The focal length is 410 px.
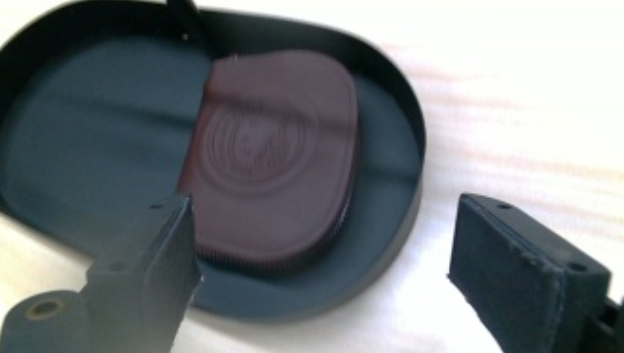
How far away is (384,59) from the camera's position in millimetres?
199

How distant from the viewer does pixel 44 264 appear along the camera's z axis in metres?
0.227

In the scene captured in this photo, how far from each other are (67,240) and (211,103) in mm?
119

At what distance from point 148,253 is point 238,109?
0.452 feet

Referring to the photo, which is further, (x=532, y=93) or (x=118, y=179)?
(x=118, y=179)

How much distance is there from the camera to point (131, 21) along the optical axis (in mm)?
283

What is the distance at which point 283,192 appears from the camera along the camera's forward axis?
183mm

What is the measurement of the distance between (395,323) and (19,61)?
30.3 centimetres

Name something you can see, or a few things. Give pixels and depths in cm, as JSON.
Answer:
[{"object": "pouch", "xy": [274, 158], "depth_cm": 19.0}]

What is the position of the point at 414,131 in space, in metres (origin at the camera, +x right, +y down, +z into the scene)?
(0.049, -0.021, 0.205)

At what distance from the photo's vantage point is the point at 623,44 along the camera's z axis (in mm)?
208

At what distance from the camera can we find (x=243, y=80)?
0.208 metres

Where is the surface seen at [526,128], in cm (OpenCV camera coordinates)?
(10.0, -2.3, 20.0)

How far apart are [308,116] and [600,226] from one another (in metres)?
0.131

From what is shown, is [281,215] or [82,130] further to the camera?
[82,130]

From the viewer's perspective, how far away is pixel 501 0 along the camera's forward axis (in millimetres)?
235

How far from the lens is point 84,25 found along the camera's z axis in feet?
0.952

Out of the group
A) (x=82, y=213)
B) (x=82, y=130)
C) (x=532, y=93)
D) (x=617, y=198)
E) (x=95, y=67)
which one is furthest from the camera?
(x=95, y=67)
